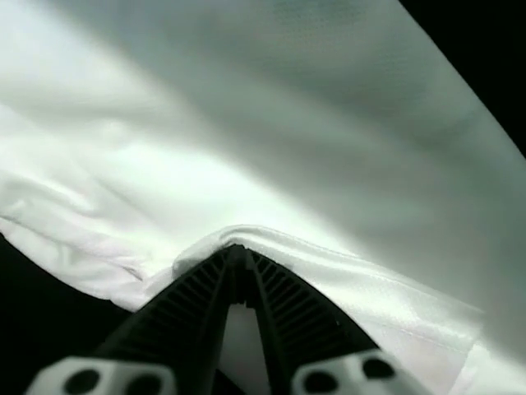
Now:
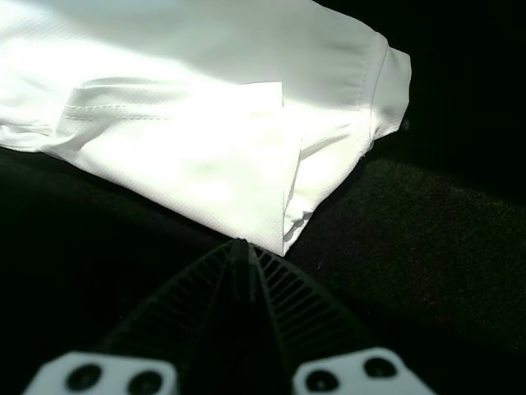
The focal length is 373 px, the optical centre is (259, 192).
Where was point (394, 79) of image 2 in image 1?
out of view
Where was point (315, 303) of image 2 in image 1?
on the gripper
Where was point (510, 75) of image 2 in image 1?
out of view
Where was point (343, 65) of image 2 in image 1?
out of view
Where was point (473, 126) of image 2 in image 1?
out of view
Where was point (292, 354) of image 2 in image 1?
on the gripper
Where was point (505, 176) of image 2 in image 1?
out of view
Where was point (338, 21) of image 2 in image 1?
out of view
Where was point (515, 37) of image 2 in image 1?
out of view
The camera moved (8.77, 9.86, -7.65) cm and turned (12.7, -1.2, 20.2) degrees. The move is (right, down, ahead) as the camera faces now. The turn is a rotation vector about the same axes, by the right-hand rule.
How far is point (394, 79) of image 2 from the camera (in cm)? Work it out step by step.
Match in image 1: out of view, so can't triangulate
Depth by eye ≈ 19.5 cm
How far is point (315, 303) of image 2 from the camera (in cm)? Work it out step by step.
Match in image 1: it moves with the camera, so can't triangulate
Depth by eye ≈ 10.0 cm
